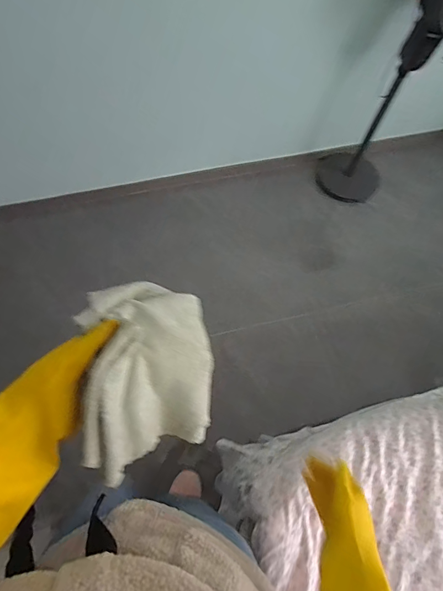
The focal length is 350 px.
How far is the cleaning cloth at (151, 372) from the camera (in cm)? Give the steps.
Opposite edges: (117, 285), (117, 486)
Physical size ≈ 21.4 cm
Apparent size = 486 - 285 = 201 px
Distance from the camera = focal length × physical size / apparent size = 350 × 21.4 / 201 = 37.3 cm
